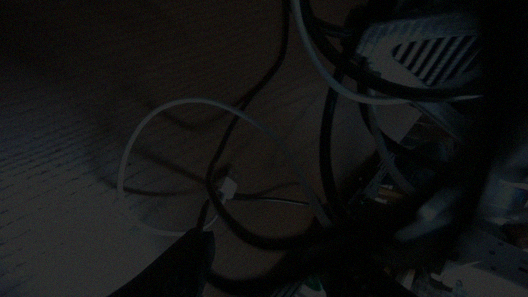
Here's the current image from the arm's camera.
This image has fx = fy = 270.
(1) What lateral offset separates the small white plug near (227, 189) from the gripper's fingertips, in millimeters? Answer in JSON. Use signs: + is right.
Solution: {"right_mm": -34}
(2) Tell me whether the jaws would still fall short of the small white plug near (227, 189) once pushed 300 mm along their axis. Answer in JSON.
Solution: {"value": false}
